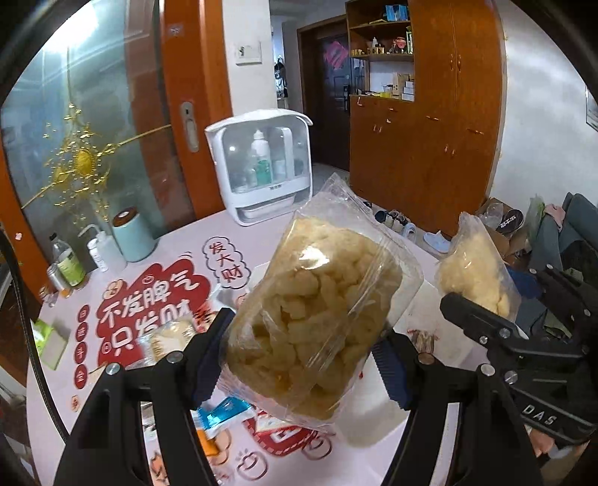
Query: What's the depth of the pink table at (x=262, y=236) in this frame?
Result: About 23.8 inches.
Query: What's the depth of the mint canister at (x=133, y=236) in this frame?
Result: About 20.2 inches.
Query: What's the depth of pixel (x=351, y=104) in this frame?
Result: About 71.0 inches.
Query: What's the depth of pixel (x=456, y=374) in this frame?
Result: About 2.5 inches.
